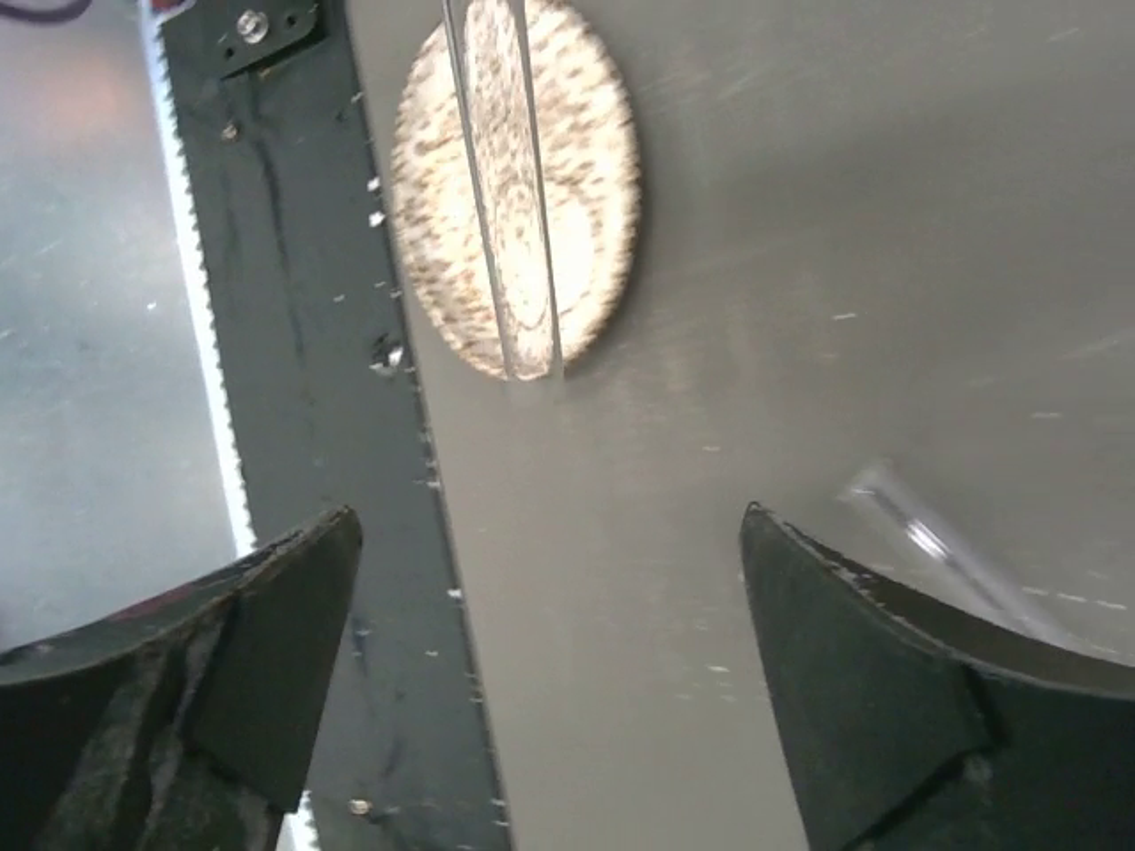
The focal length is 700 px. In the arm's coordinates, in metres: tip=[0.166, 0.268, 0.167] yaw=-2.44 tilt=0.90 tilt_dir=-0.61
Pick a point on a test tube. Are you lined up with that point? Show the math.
Test tube: pixel (486, 31)
Going straight down, the gripper lands at: (666, 475)
Error right in the image: about -0.080 m
Error up in the image: about 0.197 m
Image right, in the arm's axes = (cos(yaw), sin(yaw)) = (cos(-2.44), sin(-2.44)) = (-0.764, -0.645)
Image up, in the arm's axes = (-sin(yaw), cos(yaw)) = (0.645, -0.764)
Move = error right * image right + error up * image up = -0.080 * (-0.764, -0.645) + 0.197 * (0.645, -0.764) = (0.188, -0.099) m
New position = tip + move = (0.166, 0.268) + (0.188, -0.099) = (0.354, 0.169) m
Length of the move = sqrt(0.188^2 + (-0.099)^2) = 0.212 m
Lined up (within 0.02 m)? 0.212 >= 0.02, so no
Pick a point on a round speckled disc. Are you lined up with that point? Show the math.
Round speckled disc: pixel (589, 149)
Going straight down, the gripper lands at: (666, 475)
Error right in the image: about -0.032 m
Error up in the image: about 0.139 m
Image right, in the arm's axes = (cos(yaw), sin(yaw)) = (cos(-2.44), sin(-2.44)) = (-0.764, -0.645)
Image up, in the arm's axes = (-sin(yaw), cos(yaw)) = (0.645, -0.764)
Move = error right * image right + error up * image up = -0.032 * (-0.764, -0.645) + 0.139 * (0.645, -0.764) = (0.114, -0.086) m
New position = tip + move = (0.166, 0.268) + (0.114, -0.086) = (0.280, 0.182) m
Length of the move = sqrt(0.114^2 + (-0.086)^2) = 0.143 m
Lined up (within 0.02 m)? 0.143 >= 0.02, so no
